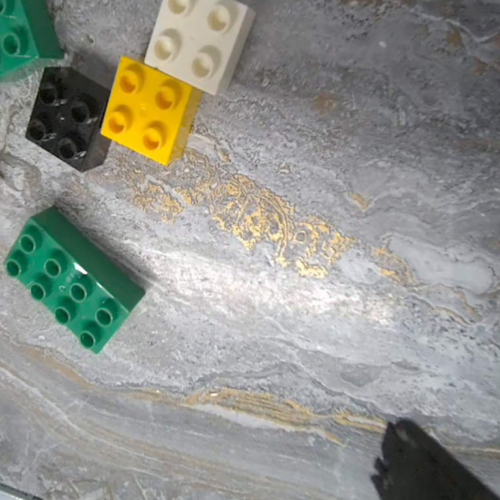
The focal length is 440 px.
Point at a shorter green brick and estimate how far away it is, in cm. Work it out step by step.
Location: (68, 274)
Opposite edges: (21, 233), (121, 325)
Size in the image = √((121 − 21)² + (325 − 233)²) = 136 px
True size ≈ 6.2 cm
Depth = focal length × true size / size in the image = 440 × 6.2 / 136 = 20.1 cm
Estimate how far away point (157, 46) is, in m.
0.167
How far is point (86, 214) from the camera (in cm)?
21.9
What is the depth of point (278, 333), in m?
0.201
